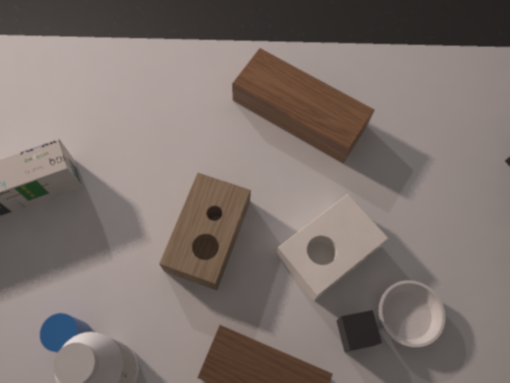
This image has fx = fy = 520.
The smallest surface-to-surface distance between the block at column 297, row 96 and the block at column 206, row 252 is 9 cm.
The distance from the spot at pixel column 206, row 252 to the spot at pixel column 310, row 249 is 10 cm.
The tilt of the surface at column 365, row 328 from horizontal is 0°.
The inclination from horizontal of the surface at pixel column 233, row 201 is 0°.
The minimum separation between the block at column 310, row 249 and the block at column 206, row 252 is 4 cm.
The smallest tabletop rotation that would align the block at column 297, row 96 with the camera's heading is 59°.
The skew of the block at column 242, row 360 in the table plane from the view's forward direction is 70°.
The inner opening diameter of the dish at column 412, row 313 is 6 cm.
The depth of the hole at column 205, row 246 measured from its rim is 2 cm.
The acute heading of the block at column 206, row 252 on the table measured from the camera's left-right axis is 71°.
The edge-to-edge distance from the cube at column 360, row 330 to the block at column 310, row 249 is 3 cm.
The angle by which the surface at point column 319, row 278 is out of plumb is 90°.
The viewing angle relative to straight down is 21°.
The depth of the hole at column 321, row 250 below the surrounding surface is 2 cm.
